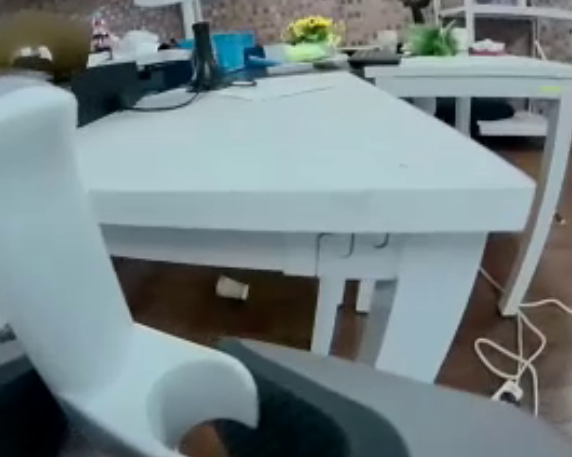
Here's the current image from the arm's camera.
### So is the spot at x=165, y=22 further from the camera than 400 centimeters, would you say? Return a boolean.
false

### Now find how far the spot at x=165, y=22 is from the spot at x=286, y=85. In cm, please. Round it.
Estimated: 288 centimeters.

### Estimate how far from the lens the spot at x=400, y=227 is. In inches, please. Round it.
Roughly 7 inches from the viewpoint.

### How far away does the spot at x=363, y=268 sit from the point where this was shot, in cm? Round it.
The spot at x=363, y=268 sits about 21 centimeters away.

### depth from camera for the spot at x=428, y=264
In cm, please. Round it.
Roughly 20 centimeters from the viewpoint.

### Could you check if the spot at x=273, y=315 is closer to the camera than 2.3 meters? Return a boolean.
true

